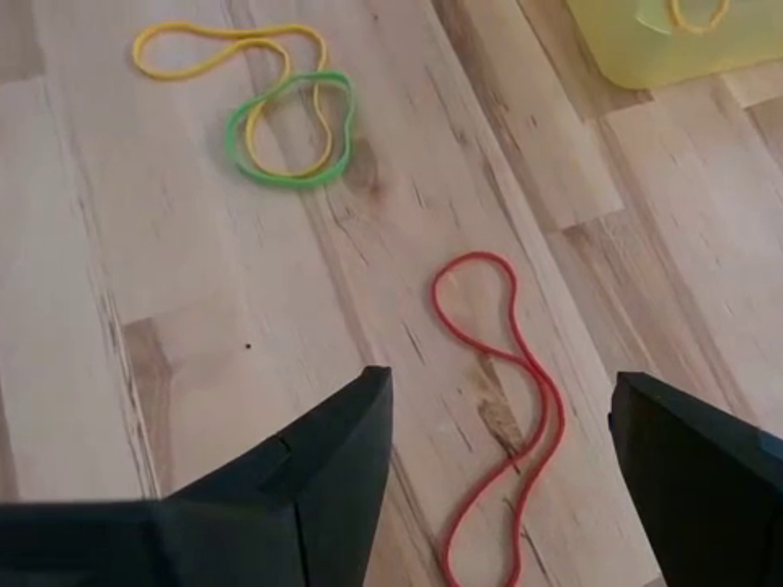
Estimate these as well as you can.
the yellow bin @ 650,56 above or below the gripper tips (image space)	above
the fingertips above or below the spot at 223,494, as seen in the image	above
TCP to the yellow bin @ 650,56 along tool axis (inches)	6.5
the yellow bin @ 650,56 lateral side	right
